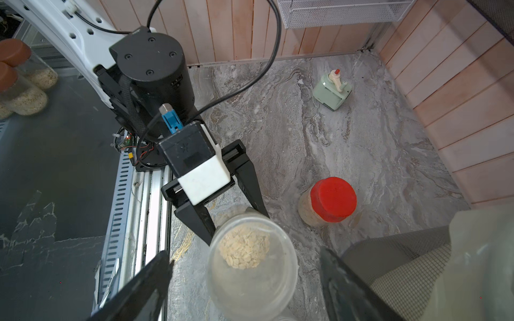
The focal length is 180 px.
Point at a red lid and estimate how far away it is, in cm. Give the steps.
Position in the image: (332, 194)
Endpoints: (318, 214), (348, 183)
Size in the image = √((348 − 318)² + (214 − 183)²) = 43 px
Physical size ≈ 7.1 cm
Depth = focal length × physical size ÷ size in the image = 180 × 7.1 ÷ 43 = 29.7 cm
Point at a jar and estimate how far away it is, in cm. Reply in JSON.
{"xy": [34, 65], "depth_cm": 51.0}
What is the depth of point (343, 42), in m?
0.658
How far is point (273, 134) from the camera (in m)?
0.498
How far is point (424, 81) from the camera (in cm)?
51.7
